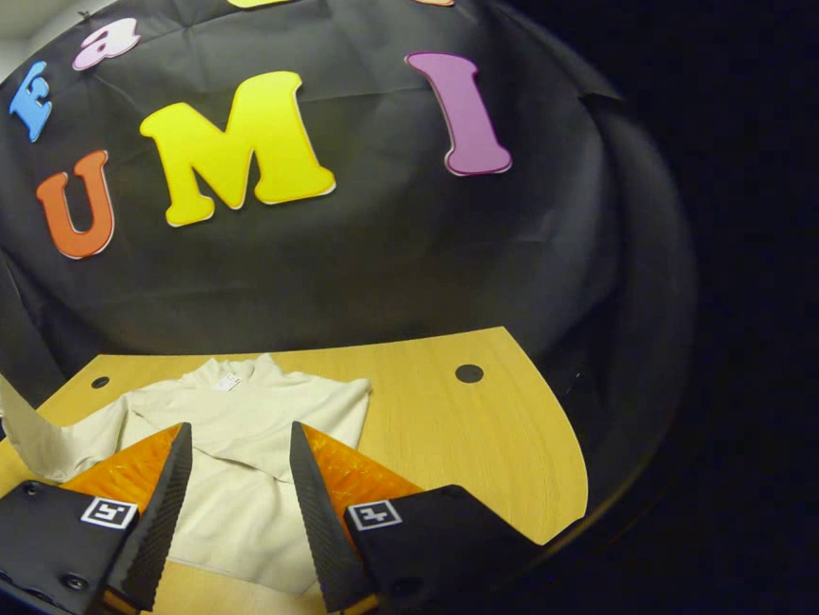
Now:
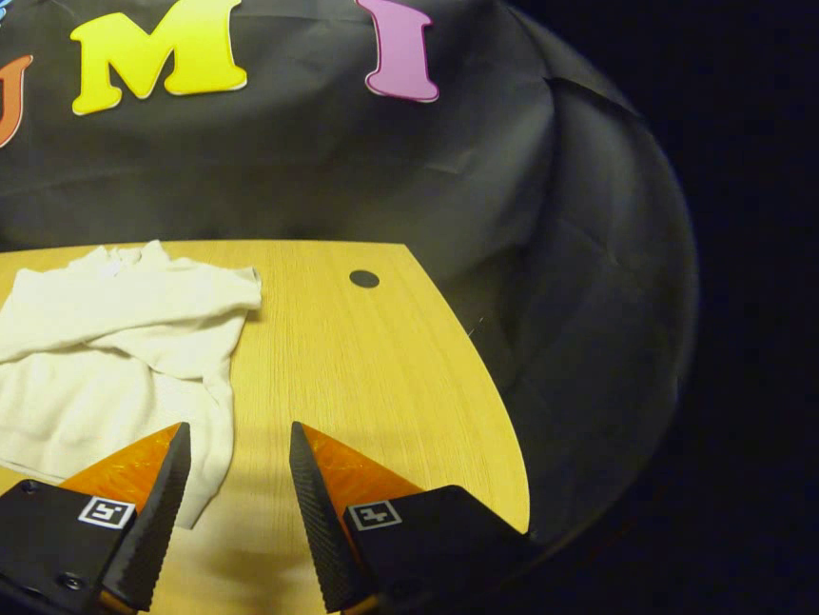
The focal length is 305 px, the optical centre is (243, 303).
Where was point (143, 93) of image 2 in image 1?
[236, 204]
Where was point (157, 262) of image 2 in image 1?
[270, 376]
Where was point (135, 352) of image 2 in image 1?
[259, 465]
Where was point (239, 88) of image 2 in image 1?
[329, 192]
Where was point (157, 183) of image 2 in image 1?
[264, 294]
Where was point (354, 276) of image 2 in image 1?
[459, 372]
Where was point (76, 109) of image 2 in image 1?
[171, 220]
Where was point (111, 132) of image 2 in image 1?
[211, 243]
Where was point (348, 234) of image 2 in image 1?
[450, 328]
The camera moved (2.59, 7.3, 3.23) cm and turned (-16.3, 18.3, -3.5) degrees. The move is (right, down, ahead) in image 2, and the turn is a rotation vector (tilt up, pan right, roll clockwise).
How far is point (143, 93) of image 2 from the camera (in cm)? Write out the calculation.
Same point in image 1: (236, 204)
Lens distortion: too large to triangulate
Estimated depth ≈ 42.3 cm
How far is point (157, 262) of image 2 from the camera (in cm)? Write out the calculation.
Same point in image 1: (270, 376)
Lens distortion: too large to triangulate
Estimated depth ≈ 56.3 cm
